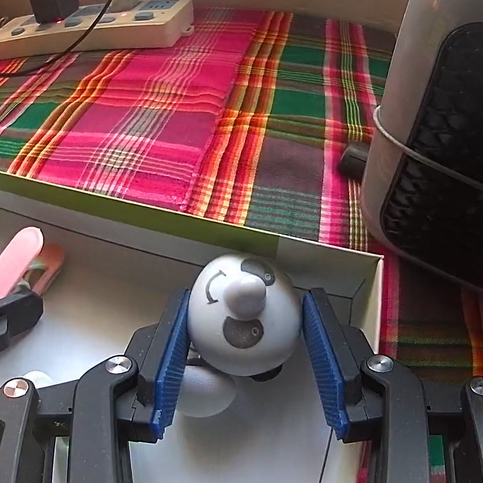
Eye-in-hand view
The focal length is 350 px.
(1) When the power strip is moved over to the white round gadget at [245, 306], does it end up farther from the camera or closer to it?
Solution: Closer
(2) Relative to the power strip, which way is the white round gadget in the photo: right or left?
Solution: Right
(3) On screen, relative to the power strip, is the white round gadget up or down?
Solution: Down
(4) Is the white round gadget too wide to be grasped by fingers that can open only to 7 cm? Write 1 for yes and 0 for no.
Solution: 0
